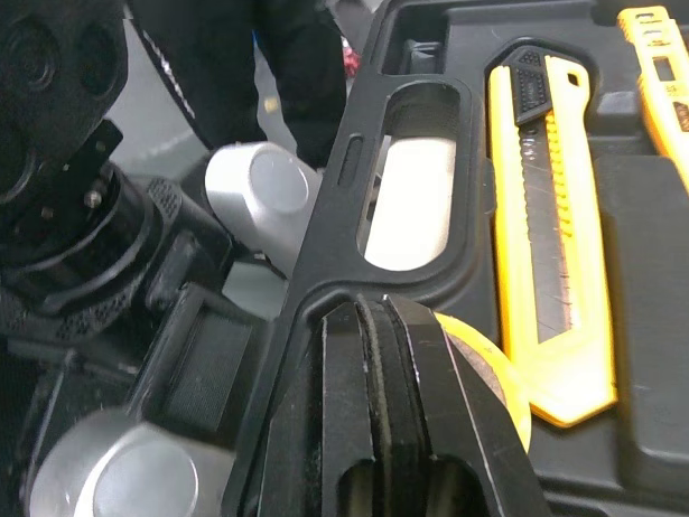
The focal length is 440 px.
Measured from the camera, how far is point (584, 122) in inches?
6.28

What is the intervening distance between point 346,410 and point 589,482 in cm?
6.5

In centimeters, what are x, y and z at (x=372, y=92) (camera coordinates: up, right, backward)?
(6.3, 1.0, -16.7)

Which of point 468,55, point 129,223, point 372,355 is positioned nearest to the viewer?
point 372,355

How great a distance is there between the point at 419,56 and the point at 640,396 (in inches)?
6.63

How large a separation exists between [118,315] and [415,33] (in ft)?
0.742

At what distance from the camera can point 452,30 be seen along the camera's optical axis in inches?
7.65

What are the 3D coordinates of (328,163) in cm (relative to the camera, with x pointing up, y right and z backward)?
(3.2, -0.6, -15.0)

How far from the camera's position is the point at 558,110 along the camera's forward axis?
0.151 m

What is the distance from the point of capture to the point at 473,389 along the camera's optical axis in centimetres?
6.7

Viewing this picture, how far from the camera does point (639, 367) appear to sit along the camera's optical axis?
0.098m

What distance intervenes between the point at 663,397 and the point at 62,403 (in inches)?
13.08

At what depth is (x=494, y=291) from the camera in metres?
0.121

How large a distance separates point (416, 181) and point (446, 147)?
19 millimetres

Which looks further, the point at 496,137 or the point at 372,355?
the point at 496,137

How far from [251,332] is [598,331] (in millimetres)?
84

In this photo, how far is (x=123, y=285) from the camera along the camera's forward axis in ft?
0.882

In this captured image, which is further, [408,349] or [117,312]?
[117,312]

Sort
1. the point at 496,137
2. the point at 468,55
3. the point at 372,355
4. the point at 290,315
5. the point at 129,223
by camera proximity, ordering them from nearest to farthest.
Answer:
1. the point at 372,355
2. the point at 290,315
3. the point at 496,137
4. the point at 468,55
5. the point at 129,223

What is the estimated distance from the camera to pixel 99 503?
22.9cm

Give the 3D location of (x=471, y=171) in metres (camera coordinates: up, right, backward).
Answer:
(0.028, 0.040, -0.142)

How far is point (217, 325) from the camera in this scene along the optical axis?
0.345ft

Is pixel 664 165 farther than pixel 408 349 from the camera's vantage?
Yes
